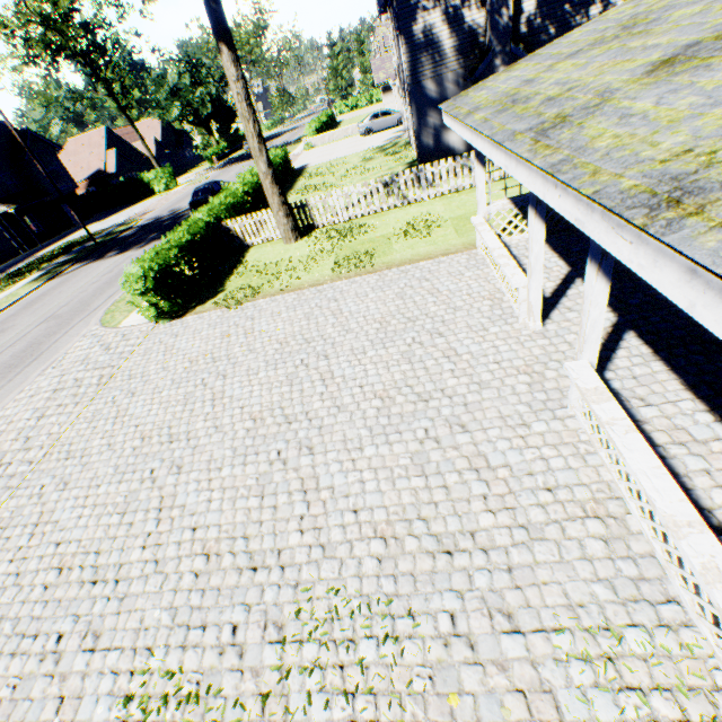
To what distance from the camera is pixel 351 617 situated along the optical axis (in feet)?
13.0

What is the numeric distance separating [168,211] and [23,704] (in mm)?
32828

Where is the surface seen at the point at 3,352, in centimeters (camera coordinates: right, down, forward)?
(-1354, -32, 1369)

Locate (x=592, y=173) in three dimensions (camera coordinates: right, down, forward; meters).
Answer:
(1.74, -1.41, 2.71)

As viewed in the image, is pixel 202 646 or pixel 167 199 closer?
pixel 202 646

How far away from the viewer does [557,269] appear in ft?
27.0

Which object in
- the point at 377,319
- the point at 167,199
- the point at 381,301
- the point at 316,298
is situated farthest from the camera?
the point at 167,199

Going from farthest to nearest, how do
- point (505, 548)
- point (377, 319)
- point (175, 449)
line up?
point (377, 319)
point (175, 449)
point (505, 548)

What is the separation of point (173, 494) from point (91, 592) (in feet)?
5.06

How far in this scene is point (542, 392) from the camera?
5672mm

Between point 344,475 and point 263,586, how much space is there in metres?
1.73

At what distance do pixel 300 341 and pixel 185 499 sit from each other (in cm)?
419

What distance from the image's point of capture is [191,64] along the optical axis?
53125 millimetres

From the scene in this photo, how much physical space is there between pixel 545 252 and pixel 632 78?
17.7 feet

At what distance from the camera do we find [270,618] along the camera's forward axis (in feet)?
13.8

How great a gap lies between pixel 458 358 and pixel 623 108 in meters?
4.18

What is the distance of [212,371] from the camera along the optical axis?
873 cm

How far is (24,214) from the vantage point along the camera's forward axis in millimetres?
34031

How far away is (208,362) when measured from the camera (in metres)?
9.12

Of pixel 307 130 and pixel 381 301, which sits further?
pixel 307 130

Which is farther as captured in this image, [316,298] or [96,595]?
[316,298]

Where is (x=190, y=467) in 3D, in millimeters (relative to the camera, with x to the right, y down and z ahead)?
(-3044, 1899, 6430)

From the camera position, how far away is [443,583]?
400 cm
